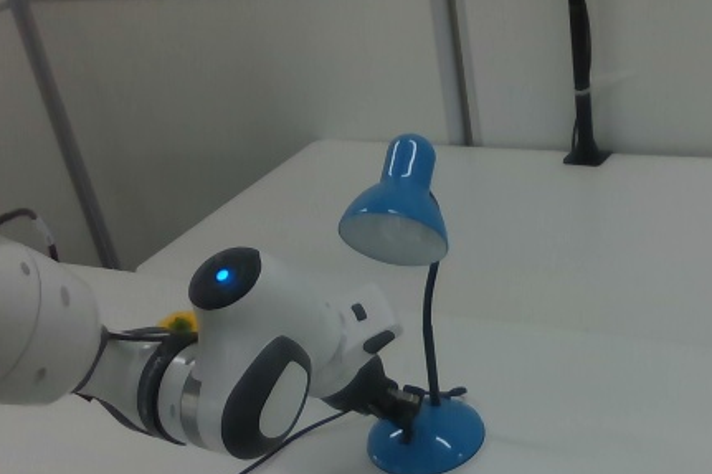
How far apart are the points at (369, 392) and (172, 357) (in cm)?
21.1
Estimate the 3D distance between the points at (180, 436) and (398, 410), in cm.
28.2
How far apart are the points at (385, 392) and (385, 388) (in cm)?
0.3
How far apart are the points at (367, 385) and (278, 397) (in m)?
0.158
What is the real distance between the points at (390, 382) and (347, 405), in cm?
5.4
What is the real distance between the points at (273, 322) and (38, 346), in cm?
24.4
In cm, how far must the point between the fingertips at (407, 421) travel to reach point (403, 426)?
2.0
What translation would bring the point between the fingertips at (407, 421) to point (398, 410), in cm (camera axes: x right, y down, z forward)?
-0.6, -1.6, -5.3
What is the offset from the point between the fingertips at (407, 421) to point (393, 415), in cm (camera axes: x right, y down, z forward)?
-1.1, -1.1, -5.7
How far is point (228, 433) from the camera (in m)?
0.849
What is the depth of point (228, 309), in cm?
83.9
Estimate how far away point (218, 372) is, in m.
0.848
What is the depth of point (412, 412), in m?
1.055
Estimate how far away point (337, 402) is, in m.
1.011
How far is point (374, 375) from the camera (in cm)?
101.6
